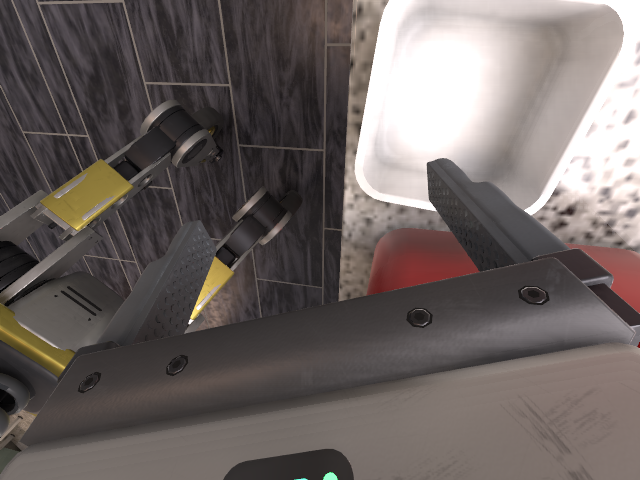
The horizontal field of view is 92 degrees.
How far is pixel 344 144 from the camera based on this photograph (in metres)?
1.01

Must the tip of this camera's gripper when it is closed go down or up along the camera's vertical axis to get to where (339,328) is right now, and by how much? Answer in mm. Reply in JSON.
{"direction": "down", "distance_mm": 33}

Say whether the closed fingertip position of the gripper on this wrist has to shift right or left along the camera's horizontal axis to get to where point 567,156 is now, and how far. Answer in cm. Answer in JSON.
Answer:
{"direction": "right", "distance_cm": 12.4}

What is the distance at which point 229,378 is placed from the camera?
0.06 meters

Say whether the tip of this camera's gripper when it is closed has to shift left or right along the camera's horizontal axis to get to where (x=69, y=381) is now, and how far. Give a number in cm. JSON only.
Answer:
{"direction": "left", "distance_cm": 5.3}

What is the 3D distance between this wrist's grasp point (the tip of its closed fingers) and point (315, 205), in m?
1.00

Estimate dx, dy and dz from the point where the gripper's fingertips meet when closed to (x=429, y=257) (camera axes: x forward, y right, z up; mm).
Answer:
(46, 74, -26)

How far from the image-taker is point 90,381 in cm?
6.6

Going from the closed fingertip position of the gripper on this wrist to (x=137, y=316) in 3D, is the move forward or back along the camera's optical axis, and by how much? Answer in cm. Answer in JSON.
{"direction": "back", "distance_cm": 5.0}

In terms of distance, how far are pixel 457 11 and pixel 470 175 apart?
0.09 metres

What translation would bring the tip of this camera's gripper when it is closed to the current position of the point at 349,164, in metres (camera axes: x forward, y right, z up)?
(0.073, 0.025, 0.040)

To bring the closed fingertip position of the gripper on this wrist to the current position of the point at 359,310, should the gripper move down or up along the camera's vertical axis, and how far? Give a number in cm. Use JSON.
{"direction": "down", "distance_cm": 3.0}

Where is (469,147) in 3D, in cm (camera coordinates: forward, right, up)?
(20.0, 9.7, 6.0)

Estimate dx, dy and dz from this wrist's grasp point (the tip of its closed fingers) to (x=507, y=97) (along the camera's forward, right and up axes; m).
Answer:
(0.030, 0.114, 0.069)

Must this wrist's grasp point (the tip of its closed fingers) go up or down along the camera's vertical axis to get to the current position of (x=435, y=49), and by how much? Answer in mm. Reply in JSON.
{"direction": "up", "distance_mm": 95}

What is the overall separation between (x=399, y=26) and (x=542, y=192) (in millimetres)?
117

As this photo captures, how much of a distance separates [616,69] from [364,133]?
0.11 meters

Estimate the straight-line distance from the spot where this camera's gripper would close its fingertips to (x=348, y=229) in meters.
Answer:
0.10

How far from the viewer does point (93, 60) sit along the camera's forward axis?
1.03 meters

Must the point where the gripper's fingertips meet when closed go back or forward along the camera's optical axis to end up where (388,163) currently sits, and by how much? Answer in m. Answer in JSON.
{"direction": "forward", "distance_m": 0.060}
